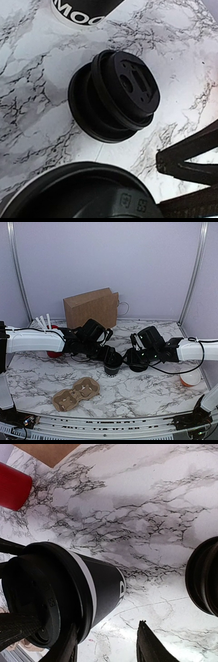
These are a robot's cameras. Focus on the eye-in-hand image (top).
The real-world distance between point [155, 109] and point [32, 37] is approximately 15 centimetres.
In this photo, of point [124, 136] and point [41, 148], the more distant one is point [124, 136].
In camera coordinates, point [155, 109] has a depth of 24 centimetres.
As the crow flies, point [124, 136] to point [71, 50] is 11 centimetres.
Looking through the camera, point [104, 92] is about 21 centimetres away.
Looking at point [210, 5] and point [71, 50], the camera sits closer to point [71, 50].
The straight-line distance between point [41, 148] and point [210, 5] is 49 centimetres.
